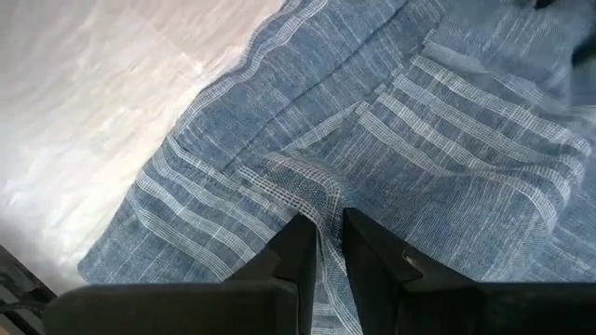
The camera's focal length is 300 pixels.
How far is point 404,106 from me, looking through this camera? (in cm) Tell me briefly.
Point 404,106 sits 16.0 cm from the camera.
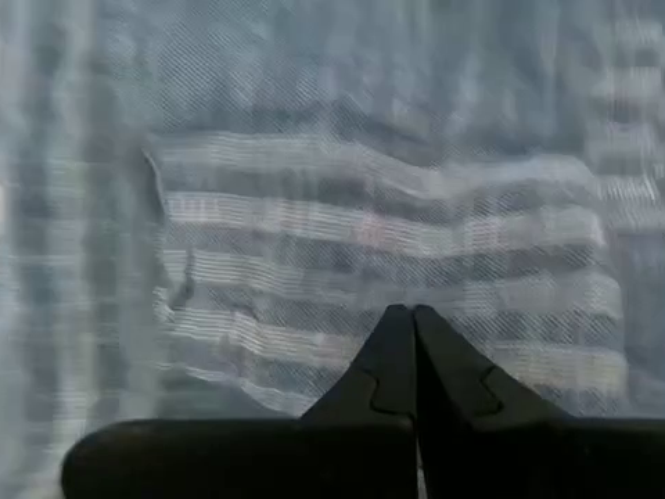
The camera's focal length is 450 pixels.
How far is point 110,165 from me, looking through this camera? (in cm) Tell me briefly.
Point 110,165 sits 12.9 cm from the camera.
